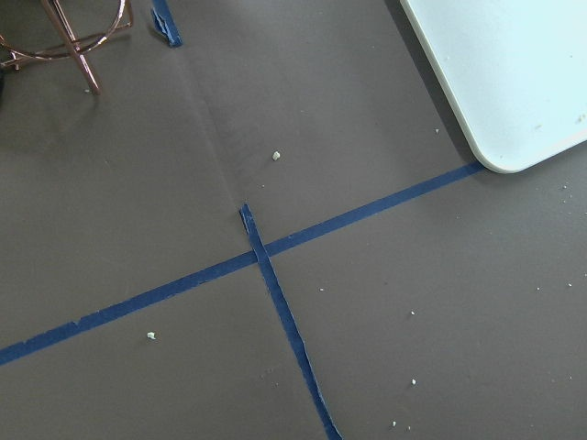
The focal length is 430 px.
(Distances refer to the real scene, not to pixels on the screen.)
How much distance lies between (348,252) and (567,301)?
8.20 inches

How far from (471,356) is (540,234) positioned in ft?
0.424

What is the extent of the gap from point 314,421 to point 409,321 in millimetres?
106

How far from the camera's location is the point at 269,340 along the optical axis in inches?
12.34

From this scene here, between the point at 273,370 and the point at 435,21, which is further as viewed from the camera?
the point at 435,21

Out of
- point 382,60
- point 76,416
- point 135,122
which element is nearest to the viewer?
point 76,416

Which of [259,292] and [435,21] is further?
[435,21]

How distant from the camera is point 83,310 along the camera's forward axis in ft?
0.950

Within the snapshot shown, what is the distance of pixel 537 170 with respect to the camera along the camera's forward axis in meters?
0.393

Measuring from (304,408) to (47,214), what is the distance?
0.746 feet

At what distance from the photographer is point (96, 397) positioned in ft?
0.927

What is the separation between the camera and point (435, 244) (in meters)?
0.357

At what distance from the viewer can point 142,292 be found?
300mm

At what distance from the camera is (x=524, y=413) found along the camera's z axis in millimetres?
350

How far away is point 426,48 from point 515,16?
11.3 centimetres

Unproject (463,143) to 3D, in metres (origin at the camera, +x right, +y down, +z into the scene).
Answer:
(0.151, -0.070, 0.379)

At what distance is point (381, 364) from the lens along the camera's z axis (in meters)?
0.330

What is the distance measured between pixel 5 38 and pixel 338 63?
25.4cm

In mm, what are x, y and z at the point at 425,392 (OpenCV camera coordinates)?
(103, 133, 334)

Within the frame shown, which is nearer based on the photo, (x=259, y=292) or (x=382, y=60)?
(x=259, y=292)

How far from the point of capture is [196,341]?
0.302m

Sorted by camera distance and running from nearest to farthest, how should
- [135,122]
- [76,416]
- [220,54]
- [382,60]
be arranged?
[76,416]
[135,122]
[220,54]
[382,60]

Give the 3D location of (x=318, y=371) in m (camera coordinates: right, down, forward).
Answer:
(0.018, 0.111, 0.318)
